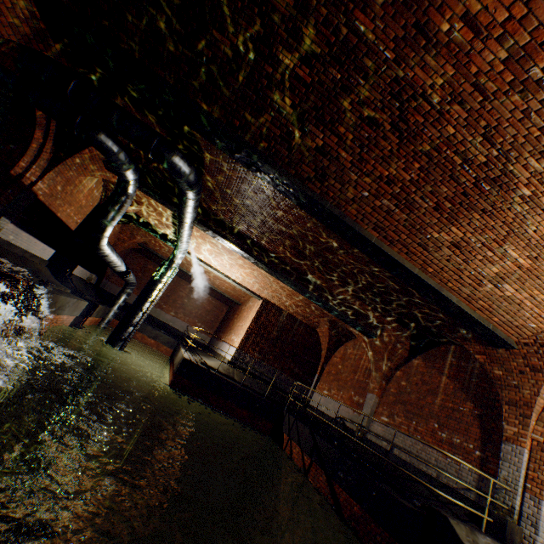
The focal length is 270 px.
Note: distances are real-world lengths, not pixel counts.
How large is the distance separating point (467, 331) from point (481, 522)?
4338 mm

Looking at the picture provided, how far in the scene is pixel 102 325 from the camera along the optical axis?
53.1ft

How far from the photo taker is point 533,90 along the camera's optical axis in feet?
9.46

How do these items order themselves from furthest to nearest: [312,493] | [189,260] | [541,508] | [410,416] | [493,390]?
1. [189,260]
2. [410,416]
3. [312,493]
4. [493,390]
5. [541,508]

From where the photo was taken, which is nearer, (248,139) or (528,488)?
(248,139)

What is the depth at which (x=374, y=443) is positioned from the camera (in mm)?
9898

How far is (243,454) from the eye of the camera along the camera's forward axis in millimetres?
11312

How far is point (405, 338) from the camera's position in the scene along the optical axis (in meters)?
10.5

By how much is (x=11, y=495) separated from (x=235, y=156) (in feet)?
35.9

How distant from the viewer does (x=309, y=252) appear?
8.64 metres

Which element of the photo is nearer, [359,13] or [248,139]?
[359,13]

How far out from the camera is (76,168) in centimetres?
888

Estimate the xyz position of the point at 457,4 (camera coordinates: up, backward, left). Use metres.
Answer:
(2.57, -2.61, -1.78)

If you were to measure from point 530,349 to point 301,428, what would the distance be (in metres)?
7.55

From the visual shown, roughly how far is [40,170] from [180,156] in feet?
16.2

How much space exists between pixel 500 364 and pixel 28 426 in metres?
15.9

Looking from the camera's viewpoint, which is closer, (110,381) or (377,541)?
(377,541)

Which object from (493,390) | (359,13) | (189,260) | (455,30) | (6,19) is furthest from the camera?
(189,260)

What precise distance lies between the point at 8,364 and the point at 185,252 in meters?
7.59

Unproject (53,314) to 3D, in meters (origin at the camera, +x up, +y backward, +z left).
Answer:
(-1.44, -9.30, 7.45)

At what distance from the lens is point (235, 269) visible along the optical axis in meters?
13.9

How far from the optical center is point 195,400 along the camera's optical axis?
1105 centimetres

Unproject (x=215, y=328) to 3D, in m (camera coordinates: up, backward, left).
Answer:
(-4.92, -23.67, 4.92)
